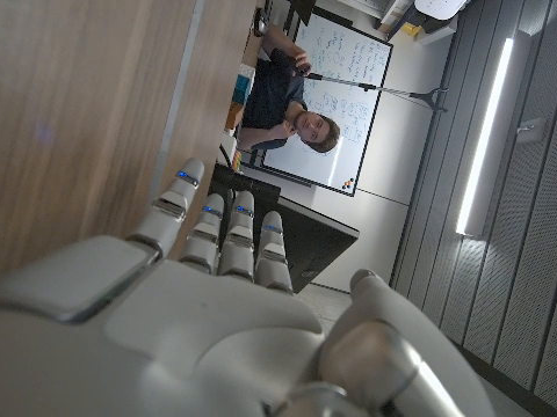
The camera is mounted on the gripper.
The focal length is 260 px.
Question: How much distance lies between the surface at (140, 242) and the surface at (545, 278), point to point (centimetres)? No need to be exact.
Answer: The distance is about 176 cm.

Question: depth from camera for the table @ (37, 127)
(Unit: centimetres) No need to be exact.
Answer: 10 cm from the camera.

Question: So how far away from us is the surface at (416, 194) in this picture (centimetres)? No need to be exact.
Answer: The depth is 230 cm.

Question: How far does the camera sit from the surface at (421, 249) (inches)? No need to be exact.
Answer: Around 81 in.

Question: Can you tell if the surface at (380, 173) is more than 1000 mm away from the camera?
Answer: yep

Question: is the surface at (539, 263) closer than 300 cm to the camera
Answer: yep

